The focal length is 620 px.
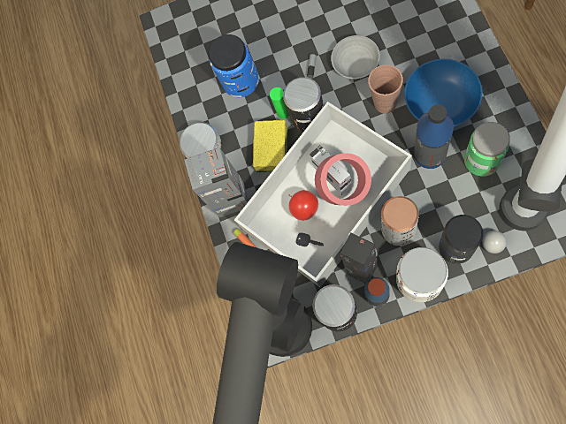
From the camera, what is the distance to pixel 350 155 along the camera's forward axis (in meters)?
1.150

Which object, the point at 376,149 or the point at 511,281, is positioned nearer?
the point at 376,149

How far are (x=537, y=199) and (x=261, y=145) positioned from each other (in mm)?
540

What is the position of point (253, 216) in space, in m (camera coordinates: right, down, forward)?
(-0.060, 0.010, 1.259)

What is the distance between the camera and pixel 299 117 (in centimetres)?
123.1

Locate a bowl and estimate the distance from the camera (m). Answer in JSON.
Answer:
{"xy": [355, 56], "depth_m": 1.326}

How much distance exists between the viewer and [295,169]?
1.280 m

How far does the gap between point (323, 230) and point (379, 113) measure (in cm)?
27.6

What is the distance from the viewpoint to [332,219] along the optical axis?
1239mm

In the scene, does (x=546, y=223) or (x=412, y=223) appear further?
(x=546, y=223)

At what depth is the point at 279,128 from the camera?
1273 millimetres

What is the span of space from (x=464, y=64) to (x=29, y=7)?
206.7cm

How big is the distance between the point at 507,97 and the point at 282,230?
1.728ft

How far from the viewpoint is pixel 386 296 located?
1112mm

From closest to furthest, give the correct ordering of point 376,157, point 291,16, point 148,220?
point 376,157 < point 291,16 < point 148,220

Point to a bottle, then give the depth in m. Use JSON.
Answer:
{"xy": [377, 291], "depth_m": 1.088}

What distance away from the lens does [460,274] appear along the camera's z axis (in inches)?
46.19

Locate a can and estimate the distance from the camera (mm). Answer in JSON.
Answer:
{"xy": [199, 140], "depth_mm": 1298}

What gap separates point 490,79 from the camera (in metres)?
1.268

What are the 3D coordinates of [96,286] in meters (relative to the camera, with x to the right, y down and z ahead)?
(-0.670, 0.269, 2.232)
